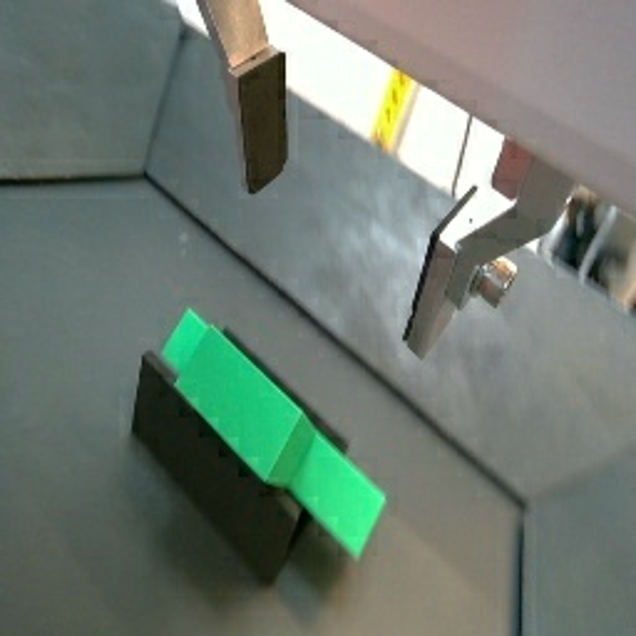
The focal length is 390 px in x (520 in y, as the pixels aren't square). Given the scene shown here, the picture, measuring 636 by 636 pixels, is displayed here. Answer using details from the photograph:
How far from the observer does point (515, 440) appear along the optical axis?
1.276ft

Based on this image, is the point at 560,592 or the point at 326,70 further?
the point at 326,70

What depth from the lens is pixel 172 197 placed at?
0.52 meters

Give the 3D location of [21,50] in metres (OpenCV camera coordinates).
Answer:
(-0.304, -0.213, 0.406)

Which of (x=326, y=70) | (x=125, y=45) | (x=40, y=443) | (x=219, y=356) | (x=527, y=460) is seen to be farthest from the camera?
(x=326, y=70)

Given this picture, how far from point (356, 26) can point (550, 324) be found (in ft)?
1.40

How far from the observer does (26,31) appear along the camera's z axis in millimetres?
412

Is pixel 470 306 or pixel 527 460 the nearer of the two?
pixel 527 460

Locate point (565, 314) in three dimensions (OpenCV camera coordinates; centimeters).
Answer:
(27.5, -0.5, 41.6)

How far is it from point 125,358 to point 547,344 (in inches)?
16.17

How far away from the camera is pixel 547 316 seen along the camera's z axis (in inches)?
16.47

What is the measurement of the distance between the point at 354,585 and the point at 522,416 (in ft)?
0.80

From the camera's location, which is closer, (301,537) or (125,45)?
(301,537)

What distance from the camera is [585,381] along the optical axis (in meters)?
0.39

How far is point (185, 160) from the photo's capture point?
1.745 ft

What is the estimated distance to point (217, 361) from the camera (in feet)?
0.65

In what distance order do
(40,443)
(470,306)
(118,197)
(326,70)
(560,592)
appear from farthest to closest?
(326,70) → (118,197) → (470,306) → (560,592) → (40,443)

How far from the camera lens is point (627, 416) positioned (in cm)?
38.0

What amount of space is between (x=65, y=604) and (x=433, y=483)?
28.0 centimetres

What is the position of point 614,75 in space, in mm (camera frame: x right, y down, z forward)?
(41, -25, 52)

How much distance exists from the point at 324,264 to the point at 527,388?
9.55 inches

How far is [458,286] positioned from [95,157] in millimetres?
491

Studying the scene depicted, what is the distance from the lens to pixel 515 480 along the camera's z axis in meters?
0.38
